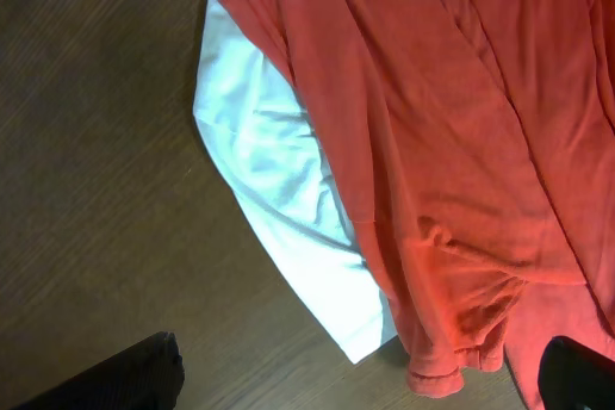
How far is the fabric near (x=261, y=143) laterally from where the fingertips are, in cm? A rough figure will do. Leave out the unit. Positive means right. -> -7
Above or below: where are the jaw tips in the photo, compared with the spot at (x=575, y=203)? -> below
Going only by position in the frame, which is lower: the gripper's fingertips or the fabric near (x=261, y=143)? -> the gripper's fingertips
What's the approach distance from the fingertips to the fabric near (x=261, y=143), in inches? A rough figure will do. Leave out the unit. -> 7
